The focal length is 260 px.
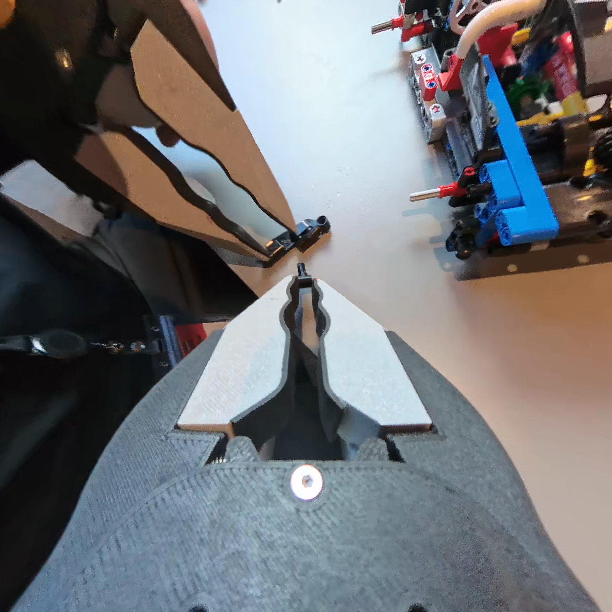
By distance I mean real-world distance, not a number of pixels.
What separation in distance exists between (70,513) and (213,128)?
227mm

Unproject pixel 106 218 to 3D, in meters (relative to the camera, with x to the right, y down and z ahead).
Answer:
(-0.192, -0.084, 0.247)

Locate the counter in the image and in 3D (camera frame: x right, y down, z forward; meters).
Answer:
(347, 132), at (0.032, -0.132, 0.195)

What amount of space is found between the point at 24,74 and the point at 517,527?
0.209m

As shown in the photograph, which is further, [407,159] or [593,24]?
[407,159]

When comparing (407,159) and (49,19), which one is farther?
(407,159)

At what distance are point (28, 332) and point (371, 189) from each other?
0.233m

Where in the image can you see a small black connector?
(306, 233)

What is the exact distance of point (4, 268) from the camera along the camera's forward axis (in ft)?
0.524

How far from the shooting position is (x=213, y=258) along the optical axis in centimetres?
18.8

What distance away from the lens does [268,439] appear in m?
0.073

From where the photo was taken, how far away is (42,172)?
55.98 inches

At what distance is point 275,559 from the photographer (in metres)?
0.041

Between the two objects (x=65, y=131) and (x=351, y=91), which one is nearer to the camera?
(x=65, y=131)

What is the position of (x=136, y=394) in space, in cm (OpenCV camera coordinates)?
(-12.8, 6.7, 19.5)

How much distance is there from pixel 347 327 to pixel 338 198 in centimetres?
11.6

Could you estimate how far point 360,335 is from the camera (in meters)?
0.094

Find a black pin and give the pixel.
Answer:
(300, 270)

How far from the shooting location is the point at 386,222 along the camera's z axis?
0.541ft

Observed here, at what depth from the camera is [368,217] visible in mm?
169
